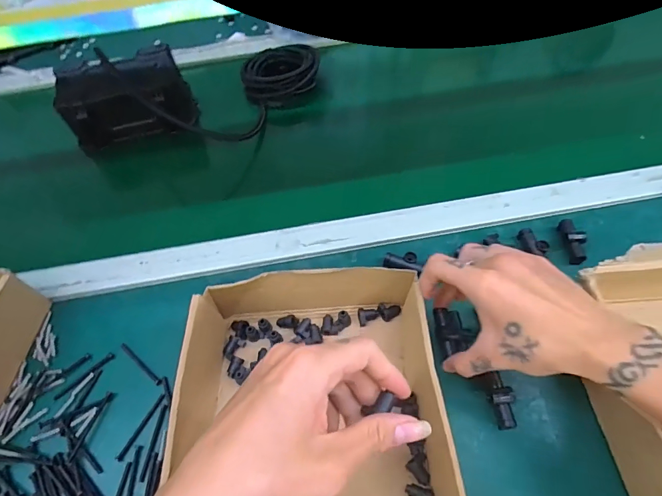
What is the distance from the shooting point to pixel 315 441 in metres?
0.19

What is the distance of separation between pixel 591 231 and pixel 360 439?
37.9 cm

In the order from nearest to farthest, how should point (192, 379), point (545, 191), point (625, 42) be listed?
point (192, 379), point (545, 191), point (625, 42)

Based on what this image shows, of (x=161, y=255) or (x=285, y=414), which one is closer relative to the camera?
(x=285, y=414)

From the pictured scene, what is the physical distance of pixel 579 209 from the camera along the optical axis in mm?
461

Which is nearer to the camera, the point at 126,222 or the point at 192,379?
the point at 192,379

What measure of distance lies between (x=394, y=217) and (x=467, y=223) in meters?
0.08

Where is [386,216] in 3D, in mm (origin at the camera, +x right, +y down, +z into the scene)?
(66, -38, 474)

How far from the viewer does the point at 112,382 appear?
377mm

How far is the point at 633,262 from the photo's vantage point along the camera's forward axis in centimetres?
34.8

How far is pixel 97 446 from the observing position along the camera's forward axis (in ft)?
1.14

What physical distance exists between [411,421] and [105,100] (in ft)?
1.74

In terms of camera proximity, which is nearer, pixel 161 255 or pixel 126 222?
pixel 161 255

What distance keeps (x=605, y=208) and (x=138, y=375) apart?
0.54m

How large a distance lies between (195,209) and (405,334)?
473 mm

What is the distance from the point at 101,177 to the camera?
1.979ft

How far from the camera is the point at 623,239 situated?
444mm

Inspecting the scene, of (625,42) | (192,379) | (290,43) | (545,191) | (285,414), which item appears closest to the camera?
(285,414)

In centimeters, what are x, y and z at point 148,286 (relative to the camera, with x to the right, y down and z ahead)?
(-20.7, 4.3, 44.1)

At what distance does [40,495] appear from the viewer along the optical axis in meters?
0.33

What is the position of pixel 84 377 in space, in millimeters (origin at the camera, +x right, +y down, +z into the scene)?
(-241, 126, 379)

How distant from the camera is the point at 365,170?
75.1 centimetres

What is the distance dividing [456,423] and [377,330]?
106 millimetres
